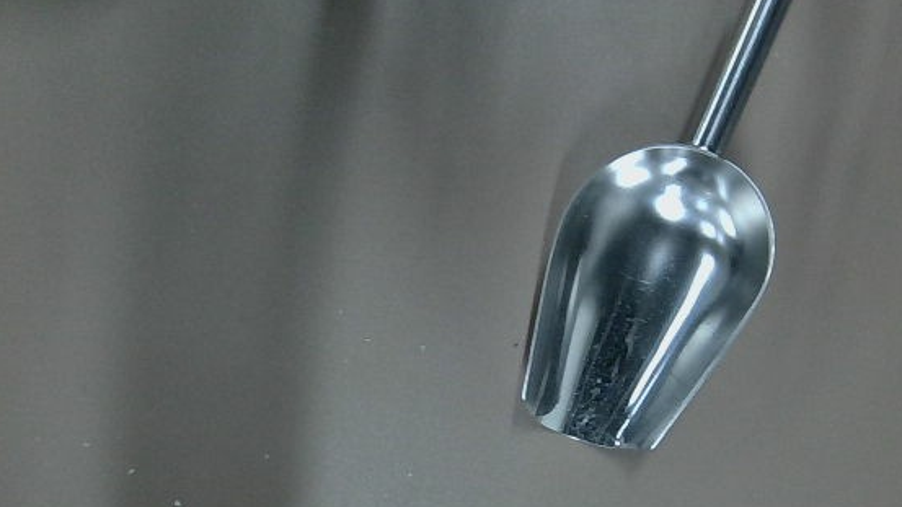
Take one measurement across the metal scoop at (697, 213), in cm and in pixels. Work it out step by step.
Physical span ≈ 8.5 cm
Endpoints: (616, 159), (772, 263)
Span in pixels = √((772 - 616)² + (263 - 159)²) = 187 px
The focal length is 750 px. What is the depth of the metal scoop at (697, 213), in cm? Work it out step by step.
Depth = focal length × physical span / span in pixels = 750 × 8.5 / 187 = 34.1 cm
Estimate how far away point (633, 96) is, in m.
0.366
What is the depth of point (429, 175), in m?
0.362
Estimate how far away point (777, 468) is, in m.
0.392
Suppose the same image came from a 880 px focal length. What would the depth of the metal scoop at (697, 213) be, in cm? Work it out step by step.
Depth = focal length × physical span / span in pixels = 880 × 8.5 / 187 = 40.0 cm
